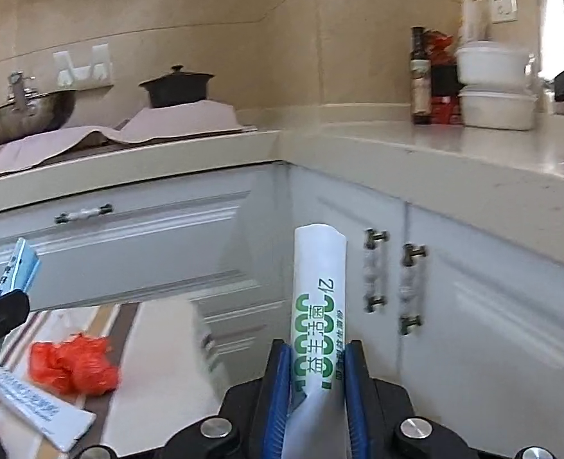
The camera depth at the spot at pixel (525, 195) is 25.1 cm.
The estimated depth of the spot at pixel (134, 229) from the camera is 74.2 cm.
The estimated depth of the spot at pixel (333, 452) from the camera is 9.8 cm.
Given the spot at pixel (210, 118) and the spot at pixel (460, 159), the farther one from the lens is the spot at pixel (210, 118).
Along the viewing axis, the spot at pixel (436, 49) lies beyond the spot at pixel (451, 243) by 42.5 cm.
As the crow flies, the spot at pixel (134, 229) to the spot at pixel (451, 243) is 58.6 cm.
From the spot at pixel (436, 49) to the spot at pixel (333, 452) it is 92.9 cm.
